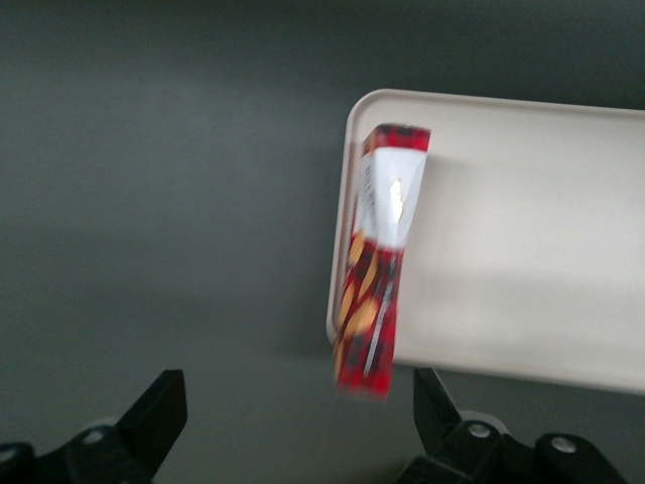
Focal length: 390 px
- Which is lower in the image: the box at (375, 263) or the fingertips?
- The fingertips are lower in the image.
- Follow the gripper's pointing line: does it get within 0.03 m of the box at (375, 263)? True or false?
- False.
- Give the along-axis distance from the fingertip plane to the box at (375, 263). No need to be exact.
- Still 15 cm.
